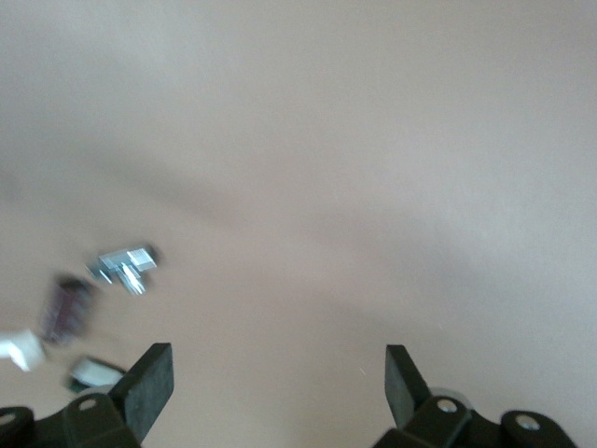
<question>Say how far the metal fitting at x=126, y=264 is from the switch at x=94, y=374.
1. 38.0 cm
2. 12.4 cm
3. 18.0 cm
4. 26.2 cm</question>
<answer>2</answer>
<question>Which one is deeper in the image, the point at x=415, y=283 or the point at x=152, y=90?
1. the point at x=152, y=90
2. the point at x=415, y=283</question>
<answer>2</answer>
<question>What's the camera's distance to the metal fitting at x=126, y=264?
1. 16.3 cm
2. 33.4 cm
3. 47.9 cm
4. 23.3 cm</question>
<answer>2</answer>
